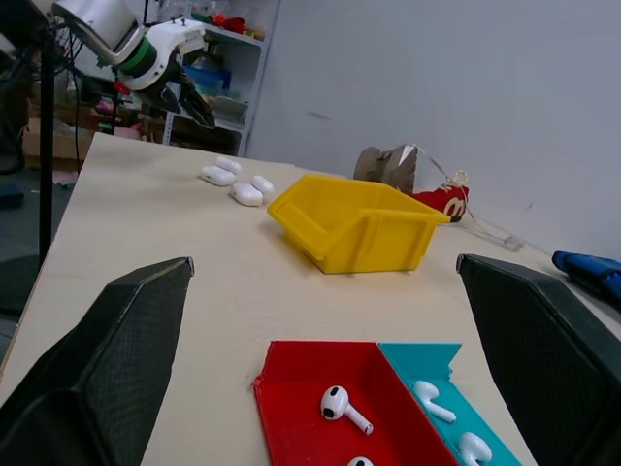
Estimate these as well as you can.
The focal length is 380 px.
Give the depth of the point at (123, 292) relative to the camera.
7.0 cm
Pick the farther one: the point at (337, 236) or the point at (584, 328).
the point at (337, 236)
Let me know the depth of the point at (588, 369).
5.8 cm
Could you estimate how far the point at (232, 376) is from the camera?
23.4 cm
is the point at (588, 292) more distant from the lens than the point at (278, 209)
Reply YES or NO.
YES
